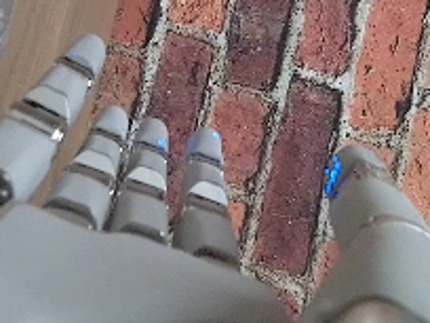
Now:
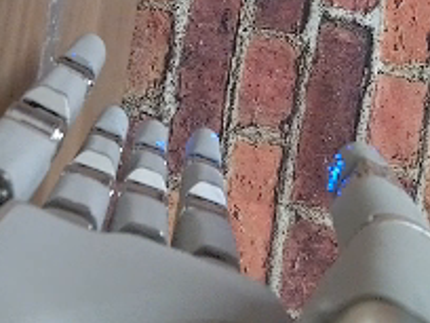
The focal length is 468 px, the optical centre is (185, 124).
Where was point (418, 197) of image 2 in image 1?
hidden
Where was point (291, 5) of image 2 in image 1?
[263, 62]
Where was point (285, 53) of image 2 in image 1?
[254, 110]
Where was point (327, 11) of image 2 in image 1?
[298, 71]
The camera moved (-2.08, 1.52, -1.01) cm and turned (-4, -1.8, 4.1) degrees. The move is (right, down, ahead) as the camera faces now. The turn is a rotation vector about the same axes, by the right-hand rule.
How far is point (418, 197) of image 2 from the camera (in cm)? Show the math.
In image 1: hidden, so can't triangulate
Depth by eye ≈ 49.2 cm
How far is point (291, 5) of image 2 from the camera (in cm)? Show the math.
In image 1: (263, 62)
Lens distortion: small, but non-square pixels can throw off triangulation
Depth by eye ≈ 48.3 cm
